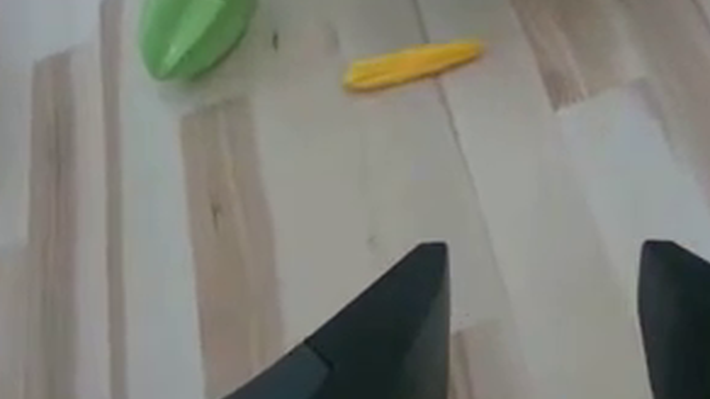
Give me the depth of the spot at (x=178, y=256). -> Approximately 38.3 centimeters.
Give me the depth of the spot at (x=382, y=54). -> Approximately 38.6 centimeters.
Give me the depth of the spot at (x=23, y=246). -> Approximately 42.0 centimeters.
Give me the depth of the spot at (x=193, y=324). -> Approximately 36.6 centimeters.
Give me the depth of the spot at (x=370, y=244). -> Approximately 34.8 centimeters.
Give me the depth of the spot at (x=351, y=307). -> Approximately 8.4 centimeters.
